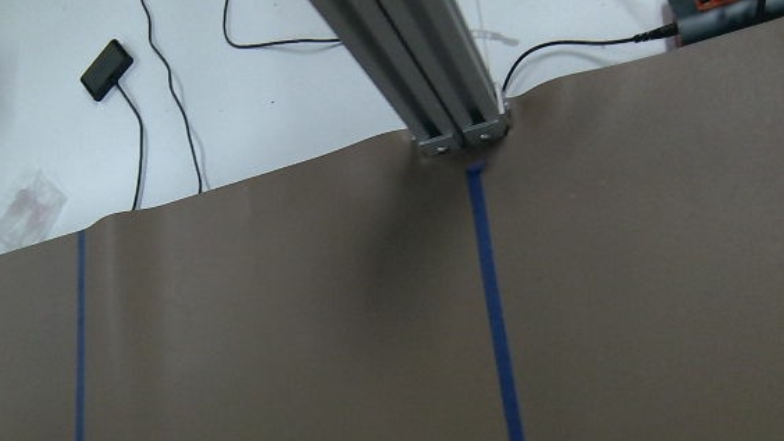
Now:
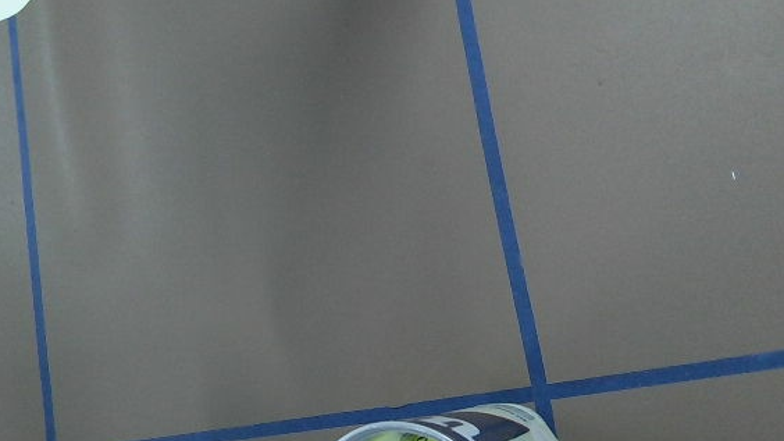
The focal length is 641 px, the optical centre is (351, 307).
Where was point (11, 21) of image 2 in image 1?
[81, 235]
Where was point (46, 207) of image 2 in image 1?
[94, 415]
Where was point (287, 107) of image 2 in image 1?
[320, 351]
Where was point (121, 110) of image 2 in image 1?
[170, 331]
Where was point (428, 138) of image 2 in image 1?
[454, 402]
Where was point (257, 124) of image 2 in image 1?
[292, 363]
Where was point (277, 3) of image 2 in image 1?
[317, 250]
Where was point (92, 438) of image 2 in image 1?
out of view
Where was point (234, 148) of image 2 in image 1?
[269, 383]
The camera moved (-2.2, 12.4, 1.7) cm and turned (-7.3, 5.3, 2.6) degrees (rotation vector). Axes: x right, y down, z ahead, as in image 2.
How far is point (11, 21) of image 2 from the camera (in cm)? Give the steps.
Same point in image 1: (81, 235)
Lens distortion: small
Corrected for the turn = (81, 235) rotated by (7.3, -5.3, -2.6) degrees = (-4, 160)
Parallax in y = 160 - 21 = 139 px
Pixels from centre = 160 - 307 = -147 px
Depth = (focal length * move down - pixels from centre * move ahead) / parallax = (641 * 12.4 - (-147) * 1.7) / 139 = (7948.4 - (-249.9)) / 139 = 8198.3 / 139 = 59.0 cm
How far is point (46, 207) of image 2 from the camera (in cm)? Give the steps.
Same point in image 1: (94, 415)
Lens distortion: small
Corrected for the turn = (94, 415) rotated by (7.3, -5.3, -2.6) degrees = (30, 348)
Parallax in y = 348 - 207 = 141 px
Pixels from centre = 348 - 307 = 41 px
Depth = (focal length * move down - pixels from centre * move ahead) / parallax = (641 * 12.4 - 41 * 1.7) / 141 = (7948.4 - 69.7) / 141 = 7878.7 / 141 = 55.9 cm
